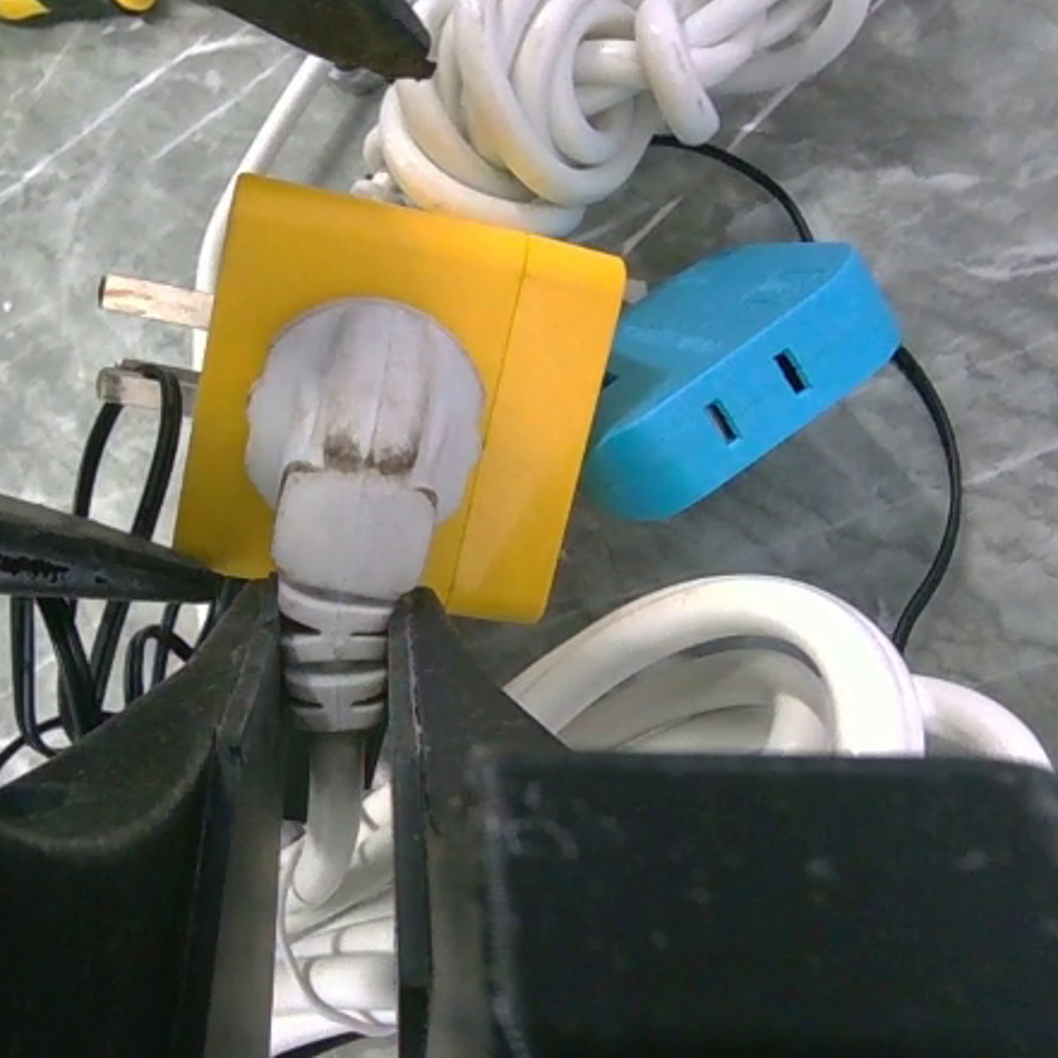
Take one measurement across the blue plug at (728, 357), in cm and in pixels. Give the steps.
Real size ≈ 5.0 cm
Edge pixels: (589, 457), (862, 262)
Size in the image = √((862 − 589)² + (457 − 262)²) = 335 px
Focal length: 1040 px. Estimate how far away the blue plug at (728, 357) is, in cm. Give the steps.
Distance from the camera = focal length × real size / size in the image = 1040 × 5.0 / 335 = 15.5 cm
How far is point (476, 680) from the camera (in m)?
0.104
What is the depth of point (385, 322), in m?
0.137
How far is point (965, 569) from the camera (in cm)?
18.6
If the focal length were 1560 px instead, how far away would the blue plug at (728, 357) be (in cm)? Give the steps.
Distance from the camera = focal length × real size / size in the image = 1560 × 5.0 / 335 = 23.3 cm
